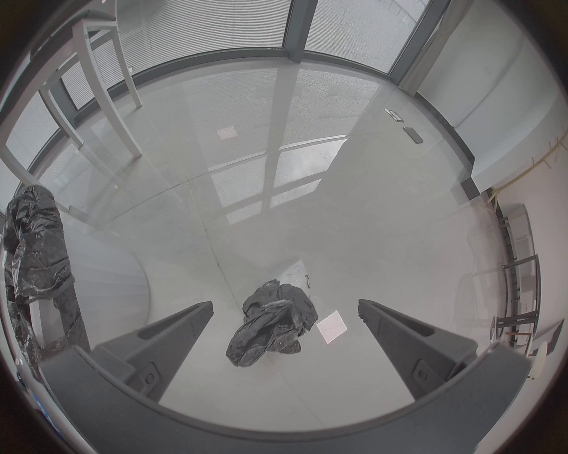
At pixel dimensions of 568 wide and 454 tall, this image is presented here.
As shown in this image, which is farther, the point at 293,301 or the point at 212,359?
the point at 212,359

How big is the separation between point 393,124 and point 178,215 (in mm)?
1014

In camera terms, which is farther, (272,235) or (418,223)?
(418,223)

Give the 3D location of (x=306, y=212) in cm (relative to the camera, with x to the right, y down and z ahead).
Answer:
(5.0, -3.2, 33.6)

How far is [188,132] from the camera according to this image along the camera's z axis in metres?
0.36

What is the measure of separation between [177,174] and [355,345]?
557mm

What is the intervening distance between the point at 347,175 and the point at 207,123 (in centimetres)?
45.1

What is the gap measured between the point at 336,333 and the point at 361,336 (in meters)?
0.07

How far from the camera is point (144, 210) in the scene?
0.27 metres

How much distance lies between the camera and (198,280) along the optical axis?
0.25 meters

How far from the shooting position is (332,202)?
358 mm

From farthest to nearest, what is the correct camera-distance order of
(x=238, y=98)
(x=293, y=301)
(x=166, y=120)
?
(x=238, y=98), (x=166, y=120), (x=293, y=301)

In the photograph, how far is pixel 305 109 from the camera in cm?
48.7

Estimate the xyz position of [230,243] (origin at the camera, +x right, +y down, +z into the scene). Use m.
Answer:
(-0.104, 0.030, 0.286)

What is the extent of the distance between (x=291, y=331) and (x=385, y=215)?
1.307 ft

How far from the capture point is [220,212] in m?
0.30

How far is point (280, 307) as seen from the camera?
0.12m

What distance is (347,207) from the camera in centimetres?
36.1

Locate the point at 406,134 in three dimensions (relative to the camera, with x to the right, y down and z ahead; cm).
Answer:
(66.7, -50.9, 61.3)

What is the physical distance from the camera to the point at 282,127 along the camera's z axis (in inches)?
16.72

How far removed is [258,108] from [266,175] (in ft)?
1.00

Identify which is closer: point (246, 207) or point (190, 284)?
point (190, 284)

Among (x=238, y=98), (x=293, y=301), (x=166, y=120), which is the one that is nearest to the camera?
(x=293, y=301)
